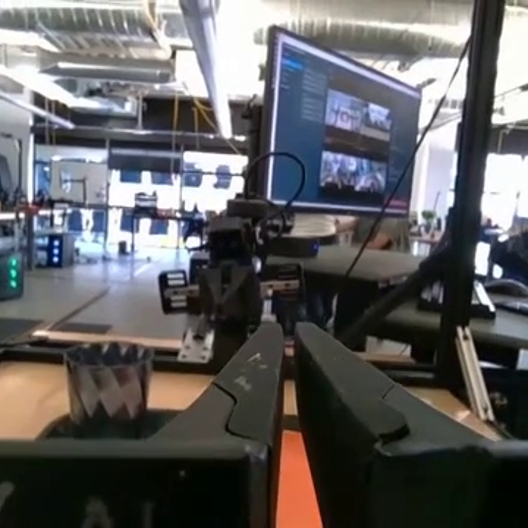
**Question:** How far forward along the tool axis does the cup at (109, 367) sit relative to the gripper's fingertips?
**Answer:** 31.0 centimeters

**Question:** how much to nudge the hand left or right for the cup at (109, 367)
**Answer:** left 14.2 centimeters

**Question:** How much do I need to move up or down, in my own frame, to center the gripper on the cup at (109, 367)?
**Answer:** down 19.6 centimeters

